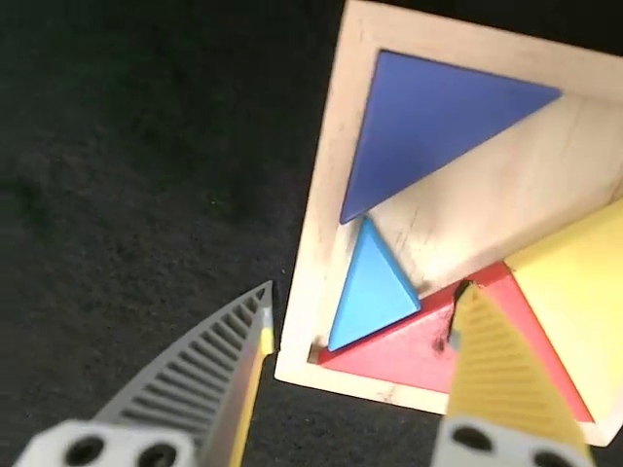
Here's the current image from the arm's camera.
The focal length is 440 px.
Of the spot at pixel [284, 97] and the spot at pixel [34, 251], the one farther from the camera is the spot at pixel [34, 251].
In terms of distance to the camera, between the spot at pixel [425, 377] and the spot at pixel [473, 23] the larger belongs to the spot at pixel [425, 377].
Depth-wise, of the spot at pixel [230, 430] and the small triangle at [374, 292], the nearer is the spot at pixel [230, 430].
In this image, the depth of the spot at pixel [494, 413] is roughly 82 millimetres.
